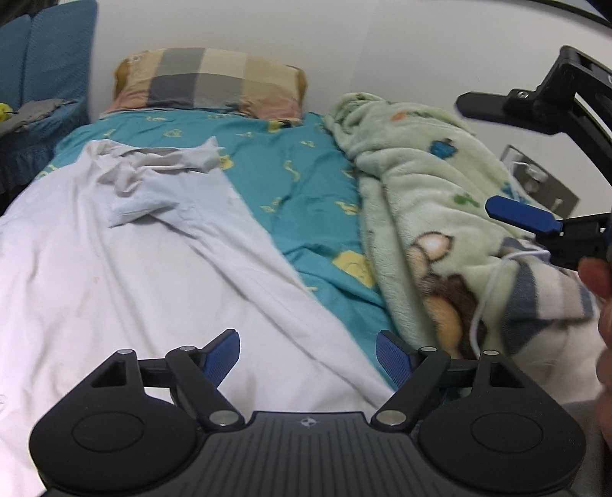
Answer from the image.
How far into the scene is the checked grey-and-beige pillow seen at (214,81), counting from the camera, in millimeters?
834 millimeters

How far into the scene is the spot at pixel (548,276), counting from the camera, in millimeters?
220 millimeters

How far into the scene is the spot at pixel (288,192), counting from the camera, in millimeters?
527 millimeters

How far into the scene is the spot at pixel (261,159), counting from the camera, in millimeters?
615 millimeters

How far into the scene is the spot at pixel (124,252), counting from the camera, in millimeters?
279 millimeters

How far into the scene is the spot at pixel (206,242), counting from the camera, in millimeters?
315 millimeters

